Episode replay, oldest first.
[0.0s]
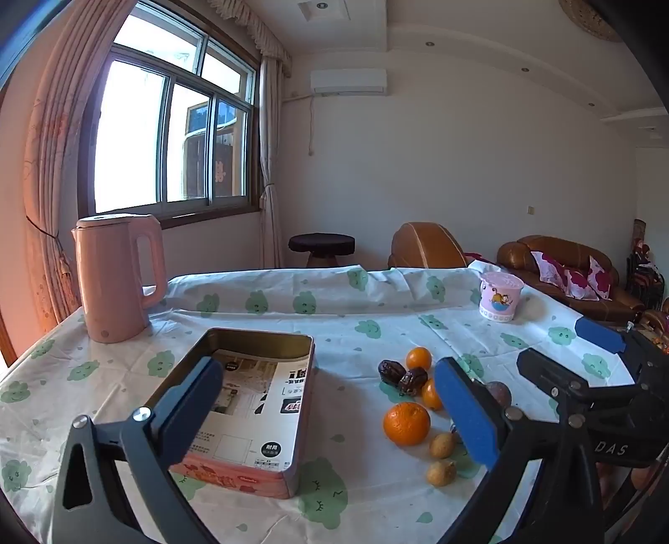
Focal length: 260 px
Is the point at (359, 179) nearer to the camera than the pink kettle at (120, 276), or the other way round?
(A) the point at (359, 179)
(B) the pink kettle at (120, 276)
B
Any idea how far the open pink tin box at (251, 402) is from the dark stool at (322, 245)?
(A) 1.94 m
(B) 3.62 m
A
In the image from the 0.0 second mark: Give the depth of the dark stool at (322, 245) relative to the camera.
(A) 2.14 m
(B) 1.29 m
A
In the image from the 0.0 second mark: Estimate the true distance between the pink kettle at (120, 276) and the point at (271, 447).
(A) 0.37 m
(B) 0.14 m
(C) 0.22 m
A
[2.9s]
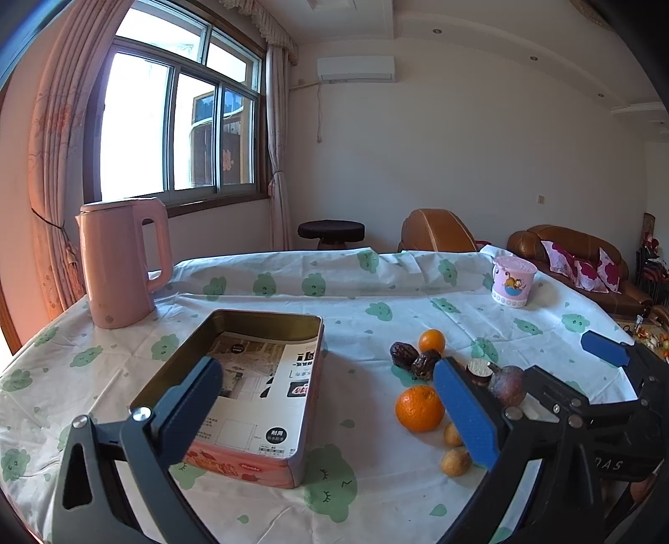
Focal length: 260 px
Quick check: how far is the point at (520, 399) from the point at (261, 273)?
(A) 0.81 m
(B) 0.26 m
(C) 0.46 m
C
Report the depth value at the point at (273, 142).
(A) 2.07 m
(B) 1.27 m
A
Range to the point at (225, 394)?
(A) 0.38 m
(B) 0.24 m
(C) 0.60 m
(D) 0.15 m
B
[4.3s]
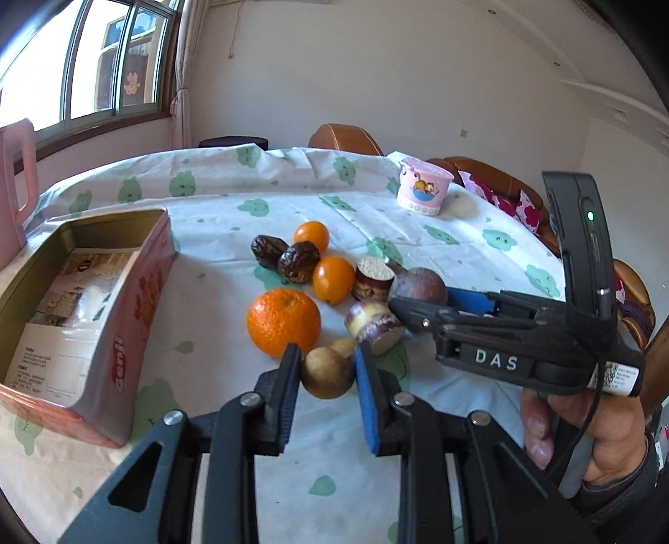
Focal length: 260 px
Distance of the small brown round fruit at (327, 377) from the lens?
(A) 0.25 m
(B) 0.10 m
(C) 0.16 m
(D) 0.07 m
B
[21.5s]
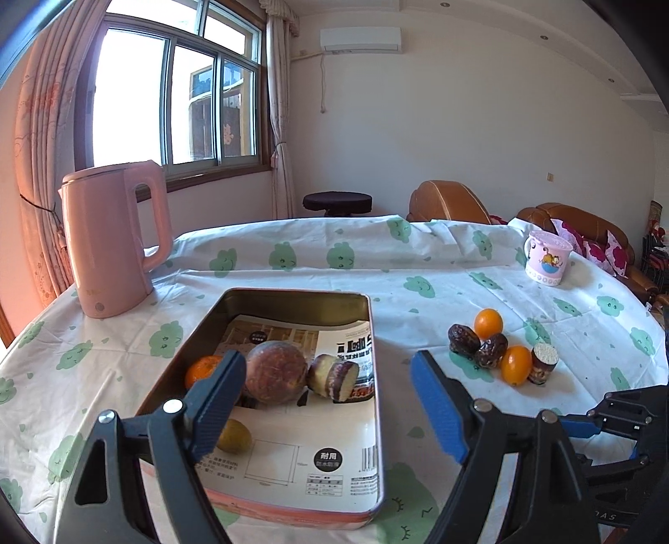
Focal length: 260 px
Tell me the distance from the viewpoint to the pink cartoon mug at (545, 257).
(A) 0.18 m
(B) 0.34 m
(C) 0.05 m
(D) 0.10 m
B
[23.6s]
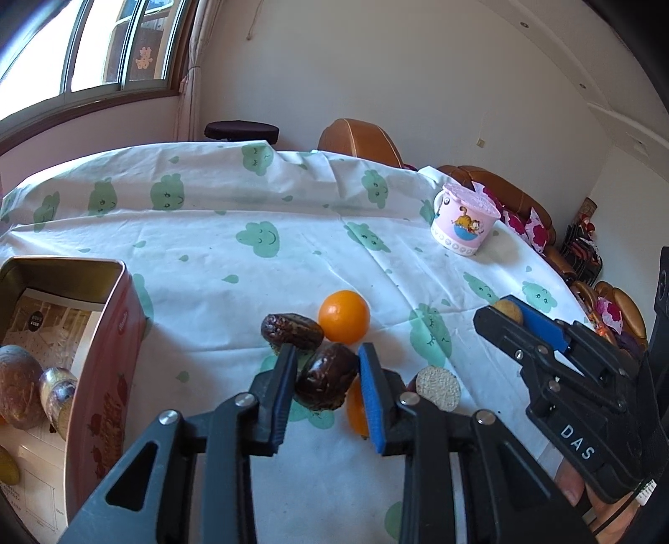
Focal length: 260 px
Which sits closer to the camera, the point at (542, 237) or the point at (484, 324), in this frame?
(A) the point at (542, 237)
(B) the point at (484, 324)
B
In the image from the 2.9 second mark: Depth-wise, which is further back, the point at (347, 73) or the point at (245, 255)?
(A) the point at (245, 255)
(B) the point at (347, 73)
B
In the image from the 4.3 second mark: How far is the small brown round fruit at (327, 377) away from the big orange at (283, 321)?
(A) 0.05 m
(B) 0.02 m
A
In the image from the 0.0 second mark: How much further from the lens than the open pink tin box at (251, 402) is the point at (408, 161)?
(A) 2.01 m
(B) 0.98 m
A
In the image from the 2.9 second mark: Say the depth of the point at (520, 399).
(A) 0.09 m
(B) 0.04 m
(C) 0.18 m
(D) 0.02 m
C
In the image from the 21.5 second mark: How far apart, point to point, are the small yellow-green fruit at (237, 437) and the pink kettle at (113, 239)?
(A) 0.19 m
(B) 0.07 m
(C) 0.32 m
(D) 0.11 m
C
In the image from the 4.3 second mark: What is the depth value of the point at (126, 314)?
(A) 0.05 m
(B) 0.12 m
B
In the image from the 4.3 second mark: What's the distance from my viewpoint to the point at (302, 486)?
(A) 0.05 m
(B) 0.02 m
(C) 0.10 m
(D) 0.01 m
C
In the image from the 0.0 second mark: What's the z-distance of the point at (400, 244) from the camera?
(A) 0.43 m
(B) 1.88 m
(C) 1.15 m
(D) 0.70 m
B
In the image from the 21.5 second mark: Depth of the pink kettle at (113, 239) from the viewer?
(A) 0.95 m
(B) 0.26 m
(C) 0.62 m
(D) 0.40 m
B
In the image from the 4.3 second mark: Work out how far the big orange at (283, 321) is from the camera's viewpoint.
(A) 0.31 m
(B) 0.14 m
B
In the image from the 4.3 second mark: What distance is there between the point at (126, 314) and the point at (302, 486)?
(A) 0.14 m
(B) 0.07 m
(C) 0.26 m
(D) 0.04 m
A
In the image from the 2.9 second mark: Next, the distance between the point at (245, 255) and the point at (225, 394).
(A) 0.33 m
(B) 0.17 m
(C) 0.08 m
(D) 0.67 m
A
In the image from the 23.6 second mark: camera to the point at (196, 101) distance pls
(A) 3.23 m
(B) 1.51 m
B
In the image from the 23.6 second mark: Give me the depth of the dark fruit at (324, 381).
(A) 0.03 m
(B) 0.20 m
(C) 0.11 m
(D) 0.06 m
C
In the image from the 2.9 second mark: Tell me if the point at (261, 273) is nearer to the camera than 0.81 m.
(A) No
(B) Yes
B
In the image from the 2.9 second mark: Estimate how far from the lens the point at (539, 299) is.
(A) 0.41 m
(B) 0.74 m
A
